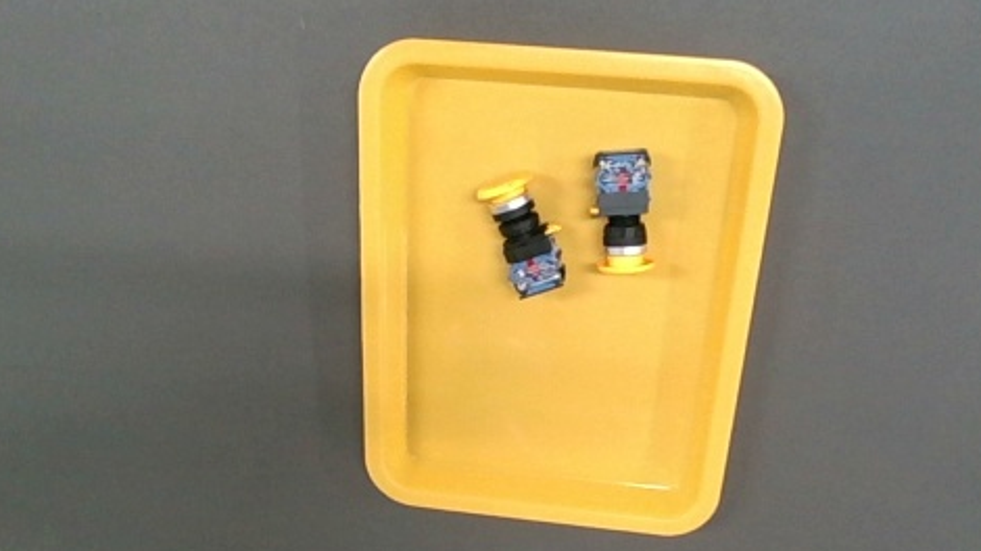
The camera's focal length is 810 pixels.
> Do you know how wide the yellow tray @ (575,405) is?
Around 27 cm.
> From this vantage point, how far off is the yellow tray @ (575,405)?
Around 61 cm.
